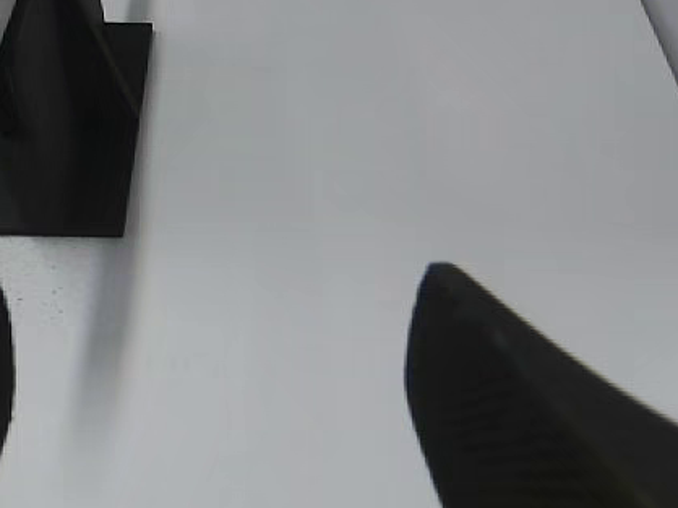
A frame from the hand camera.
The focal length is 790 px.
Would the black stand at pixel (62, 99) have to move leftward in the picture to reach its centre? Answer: no
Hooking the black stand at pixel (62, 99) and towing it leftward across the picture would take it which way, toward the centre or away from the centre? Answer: away from the centre
